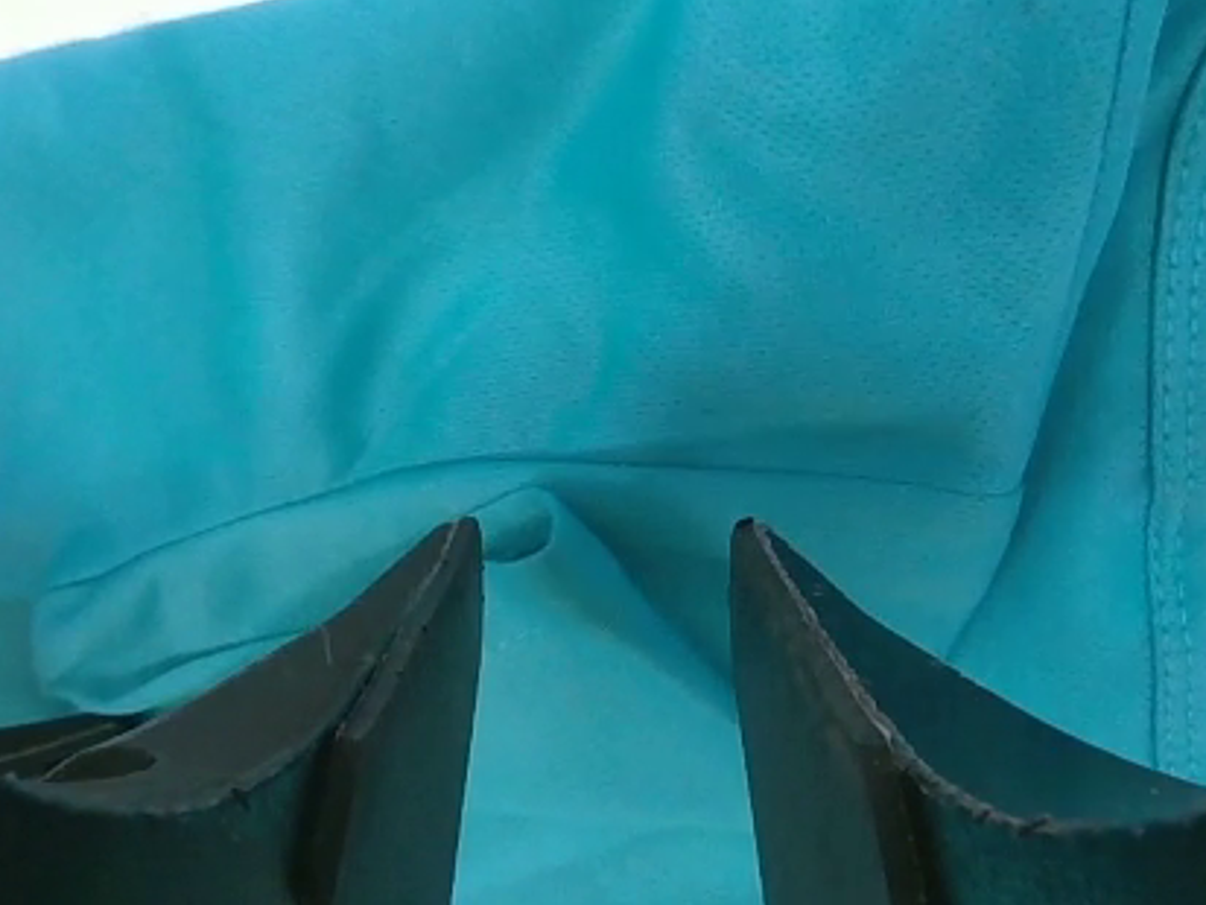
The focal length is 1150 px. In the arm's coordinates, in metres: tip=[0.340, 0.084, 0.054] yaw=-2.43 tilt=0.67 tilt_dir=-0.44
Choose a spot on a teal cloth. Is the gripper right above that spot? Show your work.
Teal cloth: at (532, 223)
Going straight down, the gripper lands at: (665, 481)
Offset right in the image: about -0.022 m
Offset up in the image: about 0.039 m
Image right, in the arm's axes = (cos(yaw), sin(yaw)) = (cos(-2.43), sin(-2.43)) = (-0.757, -0.653)
Image up, in the arm's axes = (-sin(yaw), cos(yaw)) = (0.653, -0.757)
Move = offset right * image right + offset up * image up = -0.022 * (-0.757, -0.653) + 0.039 * (0.653, -0.757) = (0.042, -0.015) m
New position = tip + move = (0.340, 0.084) + (0.042, -0.015) = (0.382, 0.069) m
Length of the move = sqrt(0.042^2 + (-0.015)^2) = 0.045 m
Lined up (within 0.02 m)? 0.045 >= 0.02, so no
